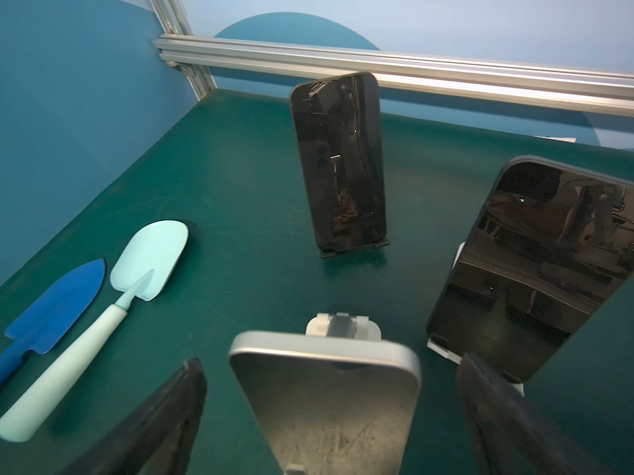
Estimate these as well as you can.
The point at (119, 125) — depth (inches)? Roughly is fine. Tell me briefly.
Close to 16 inches.
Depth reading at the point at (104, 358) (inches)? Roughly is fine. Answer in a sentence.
I'd say 10 inches.
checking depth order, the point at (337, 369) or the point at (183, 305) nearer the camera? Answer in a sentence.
The point at (337, 369) is in front.
